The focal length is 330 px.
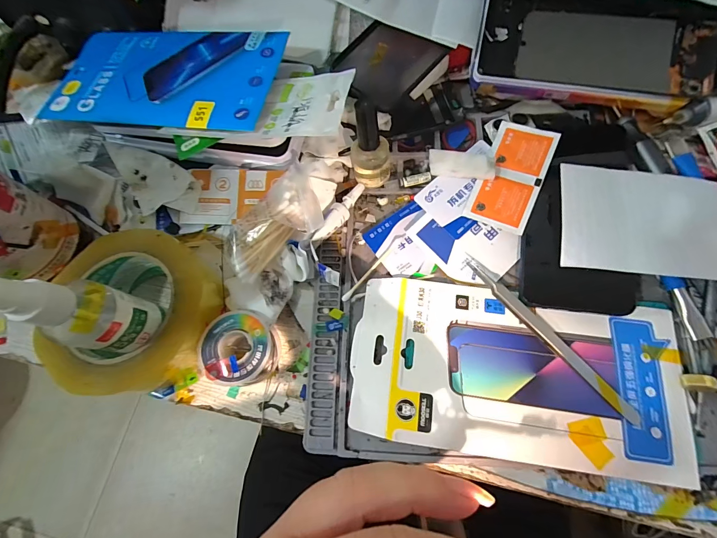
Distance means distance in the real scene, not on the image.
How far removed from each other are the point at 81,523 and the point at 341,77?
4.122 feet

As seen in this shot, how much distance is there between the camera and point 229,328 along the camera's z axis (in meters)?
0.25

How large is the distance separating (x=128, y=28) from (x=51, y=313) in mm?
321

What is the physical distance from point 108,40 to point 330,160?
263mm

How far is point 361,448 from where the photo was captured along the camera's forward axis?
242mm

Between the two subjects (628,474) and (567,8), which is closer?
(628,474)

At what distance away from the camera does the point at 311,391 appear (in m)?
0.26

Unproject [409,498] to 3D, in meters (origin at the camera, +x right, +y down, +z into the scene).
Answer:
(0.017, 0.076, 0.109)

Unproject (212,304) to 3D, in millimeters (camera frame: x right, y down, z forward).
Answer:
(-116, 29, 262)

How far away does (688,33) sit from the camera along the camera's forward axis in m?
0.28

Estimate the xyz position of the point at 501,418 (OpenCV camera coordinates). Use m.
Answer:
(0.100, 0.105, 0.231)

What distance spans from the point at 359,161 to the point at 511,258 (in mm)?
152

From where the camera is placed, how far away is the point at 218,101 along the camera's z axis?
0.27m

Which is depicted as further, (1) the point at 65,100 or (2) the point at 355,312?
(1) the point at 65,100

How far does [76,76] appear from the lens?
1.027 ft

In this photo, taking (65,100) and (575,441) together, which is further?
(65,100)

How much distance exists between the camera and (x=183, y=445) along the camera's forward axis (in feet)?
3.11

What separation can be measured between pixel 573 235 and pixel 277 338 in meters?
0.24

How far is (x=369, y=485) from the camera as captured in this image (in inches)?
4.26

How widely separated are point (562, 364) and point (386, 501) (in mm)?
194

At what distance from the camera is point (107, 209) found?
0.31 meters
